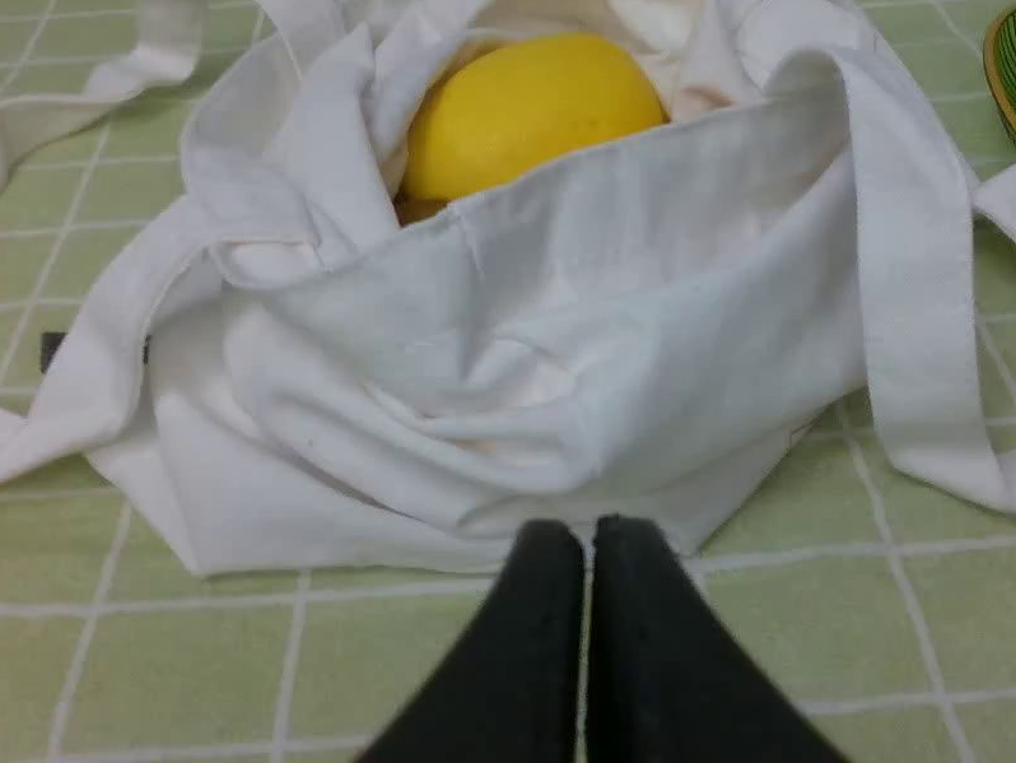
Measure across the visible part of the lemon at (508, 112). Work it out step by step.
Real size ≈ 7.2 cm
Edge pixels: (408, 150), (637, 64)
Apparent size = √((637 − 408)² + (150 − 64)²) = 245 px
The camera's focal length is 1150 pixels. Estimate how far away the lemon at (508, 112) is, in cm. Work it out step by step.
Depth = focal length × real size / apparent size = 1150 × 7.2 / 245 = 33.8 cm
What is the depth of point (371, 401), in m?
0.253
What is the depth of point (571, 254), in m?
0.244
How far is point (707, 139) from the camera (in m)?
0.256
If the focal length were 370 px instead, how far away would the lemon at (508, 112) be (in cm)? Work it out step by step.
Depth = focal length × real size / apparent size = 370 × 7.2 / 245 = 10.9 cm
